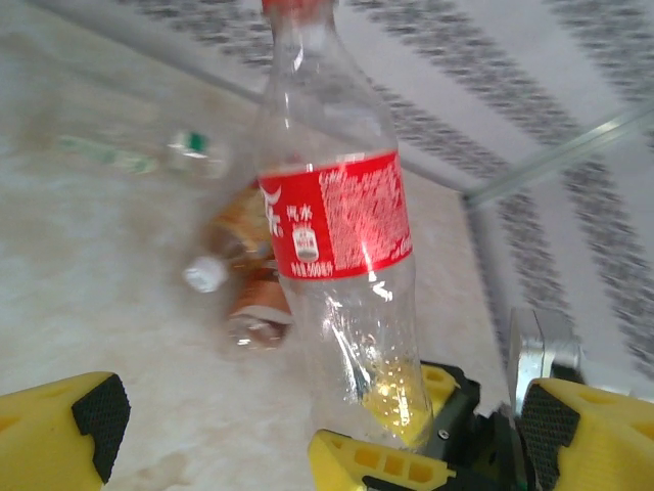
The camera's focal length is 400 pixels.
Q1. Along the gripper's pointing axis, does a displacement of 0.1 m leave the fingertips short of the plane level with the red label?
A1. no

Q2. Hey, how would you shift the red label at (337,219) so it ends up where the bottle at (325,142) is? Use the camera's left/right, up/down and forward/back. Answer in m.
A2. left: 0.005 m, then up: 0.030 m, then back: 0.003 m

